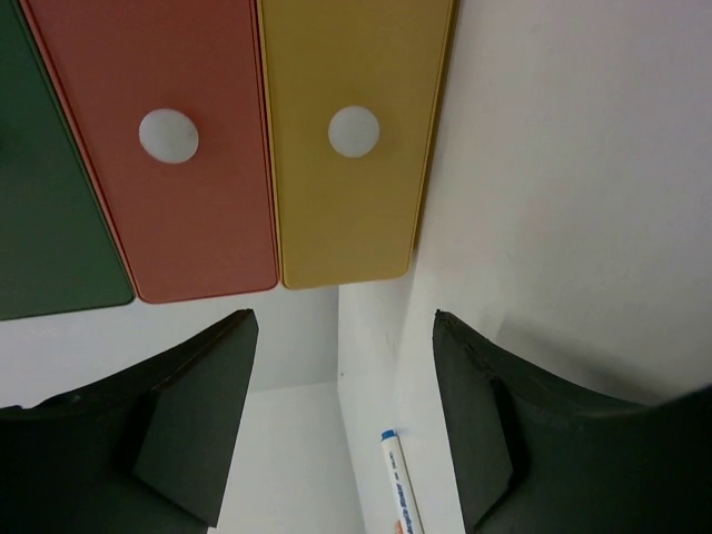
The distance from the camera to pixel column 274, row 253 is 219 mm.
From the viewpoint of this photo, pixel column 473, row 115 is 160 mm away.
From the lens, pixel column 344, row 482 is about 680 mm away.
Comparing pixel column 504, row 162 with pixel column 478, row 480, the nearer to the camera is pixel column 478, row 480.
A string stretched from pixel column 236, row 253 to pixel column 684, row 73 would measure 183 mm.
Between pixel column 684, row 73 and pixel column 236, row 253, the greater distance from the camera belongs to pixel column 236, row 253.
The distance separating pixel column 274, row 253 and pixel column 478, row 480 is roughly 153 mm.
